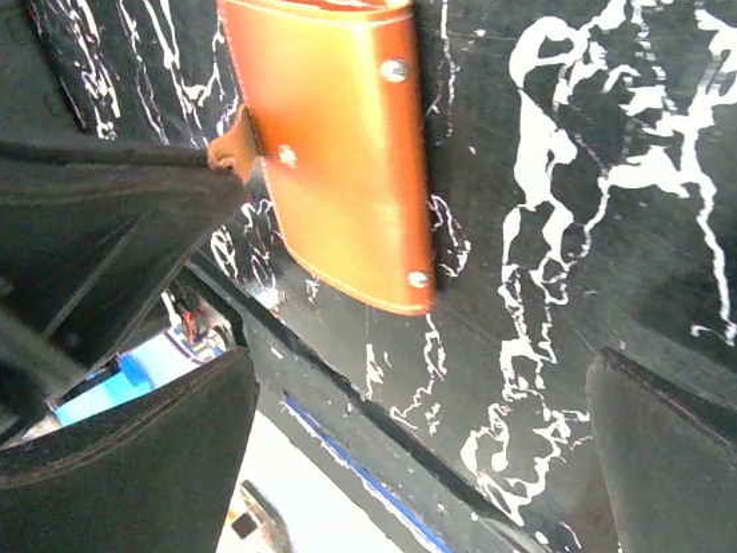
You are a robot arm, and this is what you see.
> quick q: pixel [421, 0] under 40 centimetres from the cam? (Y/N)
Y
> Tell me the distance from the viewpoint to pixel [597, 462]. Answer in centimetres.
19.6 centimetres
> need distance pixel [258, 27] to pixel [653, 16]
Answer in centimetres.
11.6 centimetres
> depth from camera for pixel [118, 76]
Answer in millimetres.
353 millimetres
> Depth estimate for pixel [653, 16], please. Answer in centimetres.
11.3 centimetres
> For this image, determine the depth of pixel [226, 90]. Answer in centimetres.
26.3 centimetres
